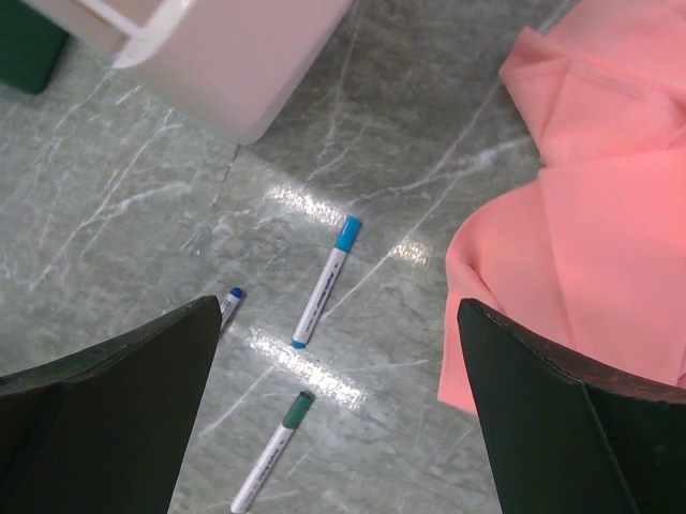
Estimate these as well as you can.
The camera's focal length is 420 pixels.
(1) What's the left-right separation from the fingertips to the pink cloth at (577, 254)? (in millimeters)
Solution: 147 right
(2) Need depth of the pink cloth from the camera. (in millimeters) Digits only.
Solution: 264
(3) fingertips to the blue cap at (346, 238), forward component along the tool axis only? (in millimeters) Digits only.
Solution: 163
